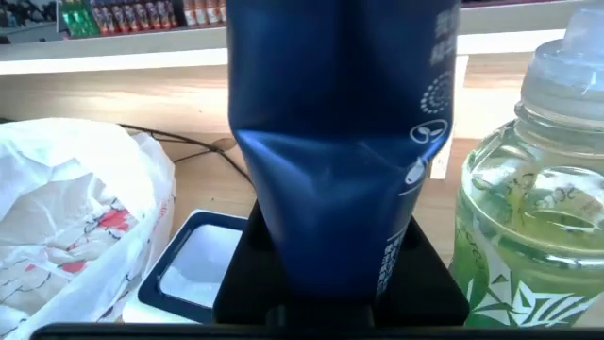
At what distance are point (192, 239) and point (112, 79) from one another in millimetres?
438

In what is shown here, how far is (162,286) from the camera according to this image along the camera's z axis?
22.7 cm

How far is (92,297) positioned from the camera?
26.4cm

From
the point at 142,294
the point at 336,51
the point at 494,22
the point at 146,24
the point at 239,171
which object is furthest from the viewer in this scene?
the point at 146,24

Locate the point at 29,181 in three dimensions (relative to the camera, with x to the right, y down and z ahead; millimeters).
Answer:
(-371, 17, 423)

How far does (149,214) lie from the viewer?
0.327 m

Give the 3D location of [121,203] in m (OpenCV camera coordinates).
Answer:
(-0.237, 0.045, 0.407)

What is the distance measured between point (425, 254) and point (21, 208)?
0.530 meters

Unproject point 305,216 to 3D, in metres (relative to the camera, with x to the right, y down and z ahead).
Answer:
(0.001, 0.009, 0.057)

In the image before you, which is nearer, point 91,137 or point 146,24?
point 91,137

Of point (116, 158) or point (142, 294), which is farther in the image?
point (116, 158)

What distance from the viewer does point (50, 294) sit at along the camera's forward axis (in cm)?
31.2

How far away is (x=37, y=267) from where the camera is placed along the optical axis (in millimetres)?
345

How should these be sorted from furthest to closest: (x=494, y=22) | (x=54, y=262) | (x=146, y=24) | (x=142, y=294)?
(x=146, y=24) → (x=54, y=262) → (x=494, y=22) → (x=142, y=294)

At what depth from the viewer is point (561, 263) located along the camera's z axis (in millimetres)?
118

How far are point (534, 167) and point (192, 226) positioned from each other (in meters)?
0.247

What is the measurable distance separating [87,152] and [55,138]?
4.3 cm

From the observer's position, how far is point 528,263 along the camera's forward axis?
0.410ft

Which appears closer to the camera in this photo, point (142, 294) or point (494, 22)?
point (142, 294)

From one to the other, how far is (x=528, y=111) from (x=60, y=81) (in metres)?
0.728

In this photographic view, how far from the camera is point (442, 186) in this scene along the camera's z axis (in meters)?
0.374

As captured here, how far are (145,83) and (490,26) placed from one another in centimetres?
51.1

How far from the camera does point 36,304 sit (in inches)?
11.98
